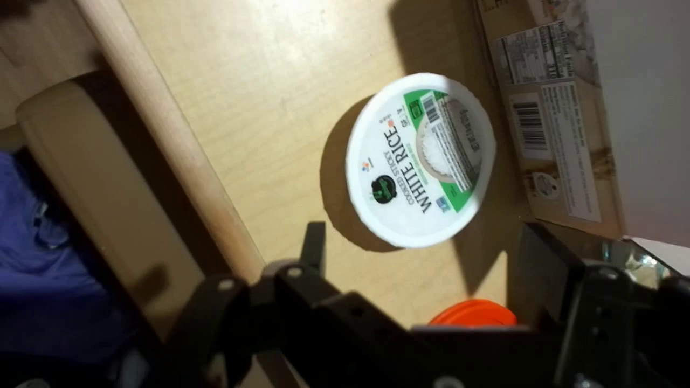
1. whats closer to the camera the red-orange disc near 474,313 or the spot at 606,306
The spot at 606,306
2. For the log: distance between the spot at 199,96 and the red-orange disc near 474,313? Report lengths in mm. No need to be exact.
315 mm
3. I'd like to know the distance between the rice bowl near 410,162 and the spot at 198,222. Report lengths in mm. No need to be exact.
202 mm
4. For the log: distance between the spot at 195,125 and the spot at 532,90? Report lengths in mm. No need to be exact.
255 mm
